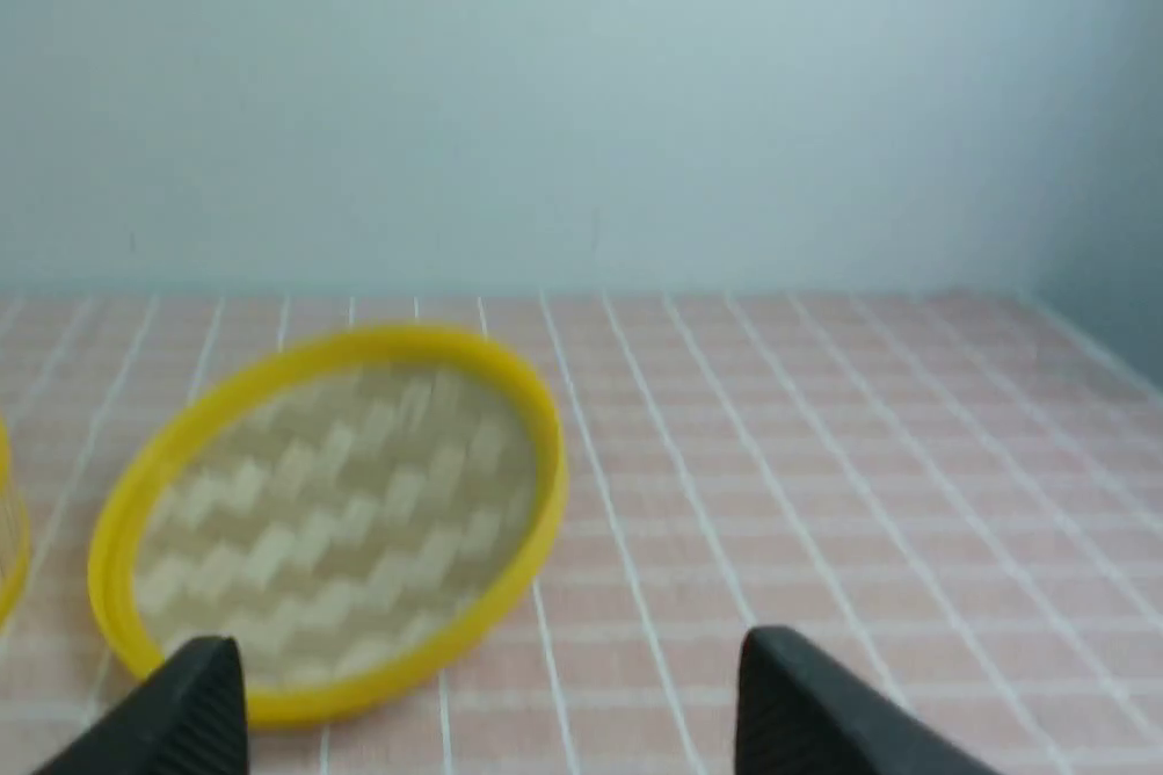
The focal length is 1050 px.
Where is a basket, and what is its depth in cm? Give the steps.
Position in the image: (328, 526)
Edges: (129, 666), (540, 381)
Size in the image = √((540 - 129)² + (666 - 381)²) = 500 px
True size ≈ 21.5 cm
Distance = focal length × true size / size in the image = 1050 × 21.5 / 500 = 45.1 cm
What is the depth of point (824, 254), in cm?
77.6
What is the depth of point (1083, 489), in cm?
56.5
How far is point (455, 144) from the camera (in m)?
0.727
